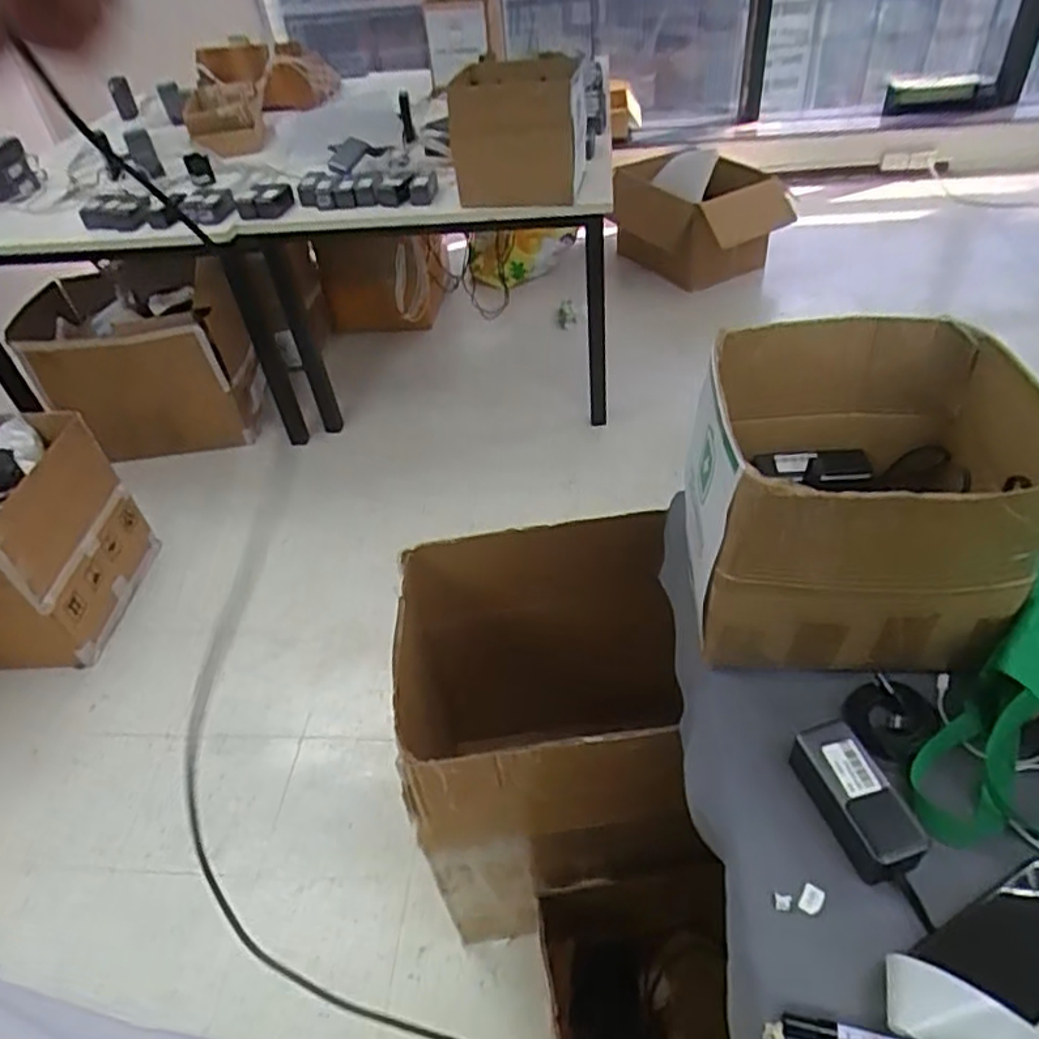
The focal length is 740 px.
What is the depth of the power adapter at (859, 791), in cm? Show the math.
Edge pixels: (812, 728), (905, 874)
Physical size ≈ 15.6 cm
Size in pixels = √((905 − 812)² + (874 − 728)²) = 173 px
Distance from the camera = focal length × physical size ÷ size in pixels = 740 × 15.6 ÷ 173 = 66.7 cm
